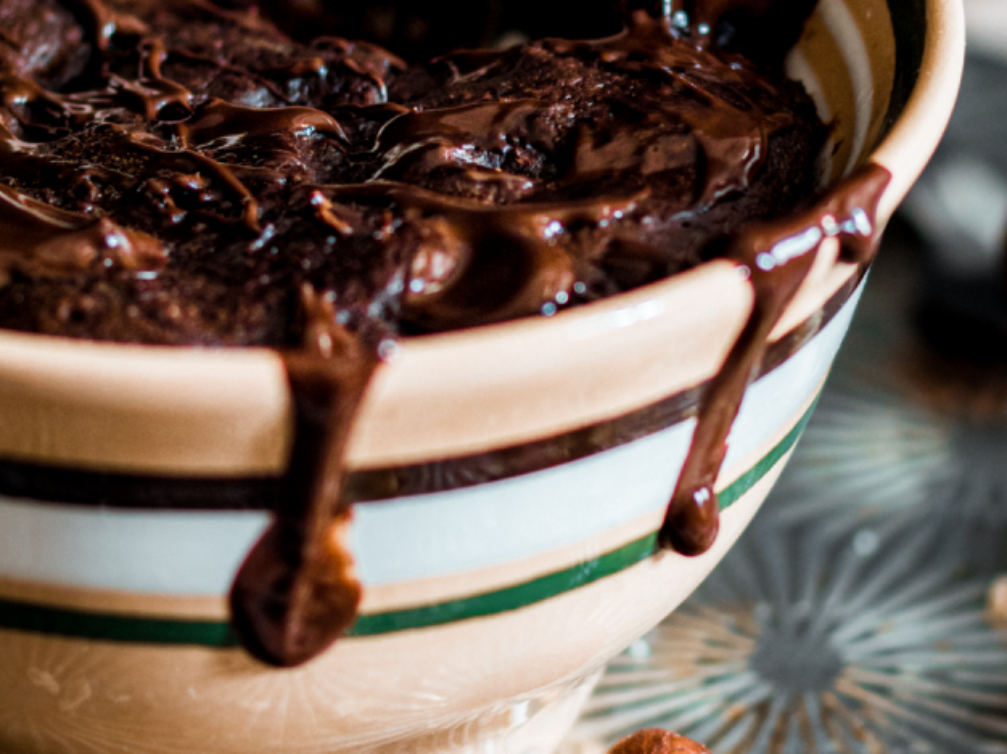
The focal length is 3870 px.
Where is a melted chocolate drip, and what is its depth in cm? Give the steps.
Pixel: (769, 306)
Opposite edges: (663, 537), (875, 161)
Span in pixels = sqrt((875 - 663)^2 + (537 - 161)^2) = 432 px
Actual span ≈ 3.3 cm
Depth = focal length * actual span / span in pixels = 3870 * 3.3 / 432 = 29.6 cm
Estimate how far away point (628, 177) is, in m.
0.317
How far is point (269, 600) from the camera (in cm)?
28.8
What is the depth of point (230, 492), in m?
0.283
